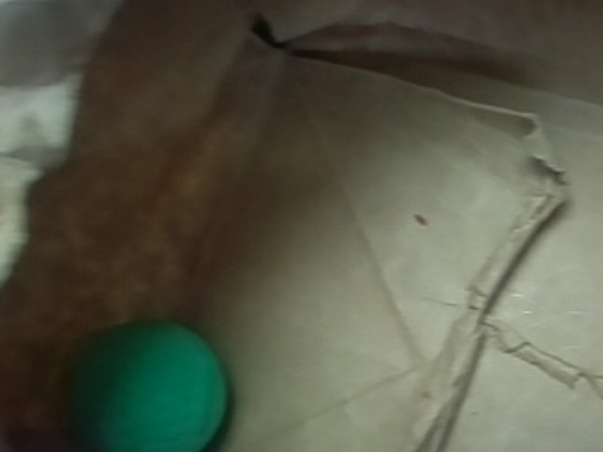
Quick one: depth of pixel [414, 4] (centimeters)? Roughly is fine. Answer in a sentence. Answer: The estimated depth of pixel [414, 4] from the camera is 17cm.
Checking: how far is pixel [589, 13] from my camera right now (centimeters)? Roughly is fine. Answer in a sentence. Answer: From the viewpoint of this photo, pixel [589, 13] is 14cm away.
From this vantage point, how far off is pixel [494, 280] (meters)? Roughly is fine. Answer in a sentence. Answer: Pixel [494, 280] appears at a camera distance of 0.15m.
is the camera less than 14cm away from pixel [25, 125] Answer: yes
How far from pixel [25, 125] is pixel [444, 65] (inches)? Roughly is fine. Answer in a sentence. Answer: The real-world distance between pixel [444, 65] and pixel [25, 125] is approximately 5in.
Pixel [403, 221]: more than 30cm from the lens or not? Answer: no
